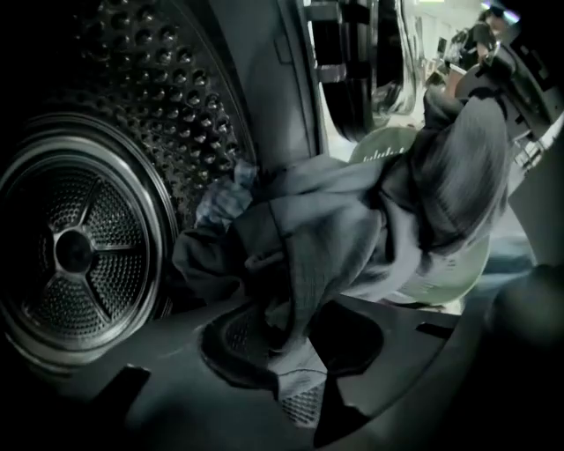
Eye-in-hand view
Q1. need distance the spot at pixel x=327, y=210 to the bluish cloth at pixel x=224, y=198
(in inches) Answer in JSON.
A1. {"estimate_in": 5.9}

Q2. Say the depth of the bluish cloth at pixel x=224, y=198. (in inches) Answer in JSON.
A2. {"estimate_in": 7.3}

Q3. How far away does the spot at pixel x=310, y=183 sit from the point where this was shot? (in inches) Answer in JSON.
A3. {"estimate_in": 4.9}

